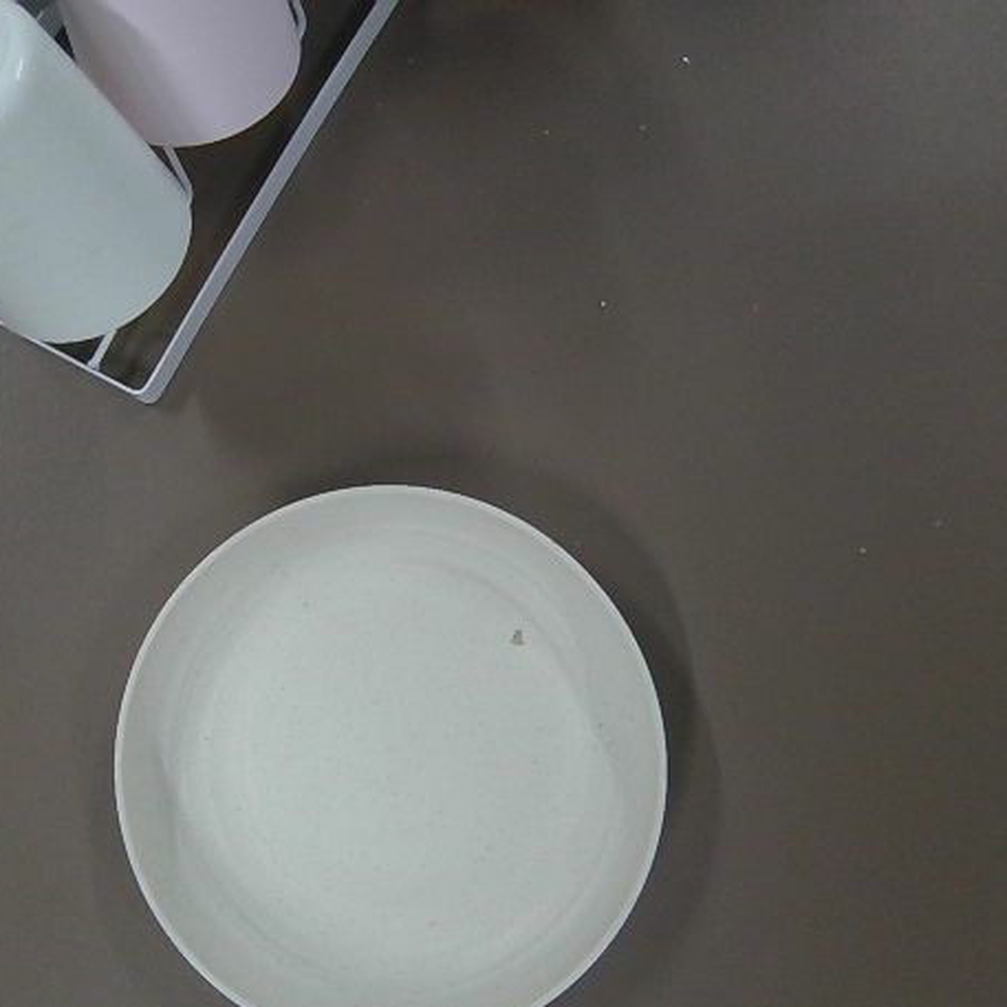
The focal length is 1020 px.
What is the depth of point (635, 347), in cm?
40.7
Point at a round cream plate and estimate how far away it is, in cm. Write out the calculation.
Location: (393, 737)
Endpoints: (117, 769), (666, 769)
Size in the image = 666 - 117 = 549 px
Actual size ≈ 19.7 cm
Depth = focal length × actual size / size in the image = 1020 × 19.7 / 549 = 36.6 cm
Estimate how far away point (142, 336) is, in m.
0.42
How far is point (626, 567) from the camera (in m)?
0.40
